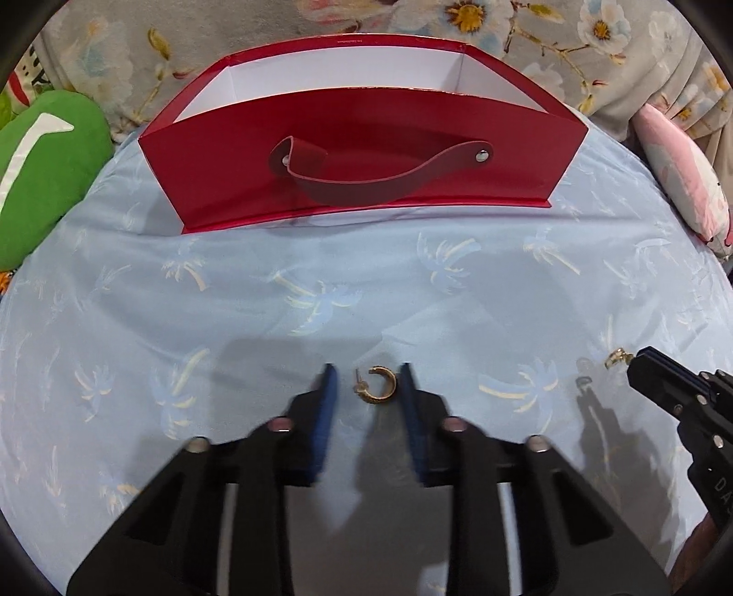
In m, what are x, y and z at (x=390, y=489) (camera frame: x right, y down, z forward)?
(0.010, 0.081, 0.100)

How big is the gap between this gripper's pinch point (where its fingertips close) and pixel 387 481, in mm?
53

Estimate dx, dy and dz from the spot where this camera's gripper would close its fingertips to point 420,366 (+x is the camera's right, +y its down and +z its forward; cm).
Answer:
(2.7, -0.1, 0.2)

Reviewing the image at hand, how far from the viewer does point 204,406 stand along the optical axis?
0.380 ft

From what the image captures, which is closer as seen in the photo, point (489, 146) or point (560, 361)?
point (560, 361)

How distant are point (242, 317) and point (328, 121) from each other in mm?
120

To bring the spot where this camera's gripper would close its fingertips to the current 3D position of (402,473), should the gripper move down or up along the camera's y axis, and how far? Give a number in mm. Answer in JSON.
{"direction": "down", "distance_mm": 41}

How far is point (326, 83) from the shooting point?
29.4 cm

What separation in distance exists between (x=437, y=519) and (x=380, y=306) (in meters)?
0.11

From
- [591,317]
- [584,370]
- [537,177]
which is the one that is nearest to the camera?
[584,370]

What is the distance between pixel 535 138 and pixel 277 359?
222 mm

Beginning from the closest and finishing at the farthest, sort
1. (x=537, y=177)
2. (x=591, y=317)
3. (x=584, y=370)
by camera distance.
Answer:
(x=584, y=370) → (x=591, y=317) → (x=537, y=177)

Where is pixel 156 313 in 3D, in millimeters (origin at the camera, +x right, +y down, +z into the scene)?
(-134, 10, 144)

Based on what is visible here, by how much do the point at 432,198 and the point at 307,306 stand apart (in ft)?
0.41

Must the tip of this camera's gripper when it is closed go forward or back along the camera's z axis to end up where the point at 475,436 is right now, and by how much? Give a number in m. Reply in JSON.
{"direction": "back", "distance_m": 0.059}

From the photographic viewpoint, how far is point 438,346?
5.46 inches

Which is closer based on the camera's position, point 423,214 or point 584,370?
point 584,370

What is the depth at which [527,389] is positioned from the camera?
0.410ft

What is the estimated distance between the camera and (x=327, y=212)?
190mm

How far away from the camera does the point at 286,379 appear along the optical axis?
0.13m

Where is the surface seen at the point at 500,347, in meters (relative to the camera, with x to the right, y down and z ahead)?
(0.072, 0.027, 0.139)

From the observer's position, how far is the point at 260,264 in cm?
16.5

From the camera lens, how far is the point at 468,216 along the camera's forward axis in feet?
0.63

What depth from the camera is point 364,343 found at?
0.455ft

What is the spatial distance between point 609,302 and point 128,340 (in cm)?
34.2

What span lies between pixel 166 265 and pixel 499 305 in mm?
223

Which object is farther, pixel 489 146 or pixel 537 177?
pixel 537 177
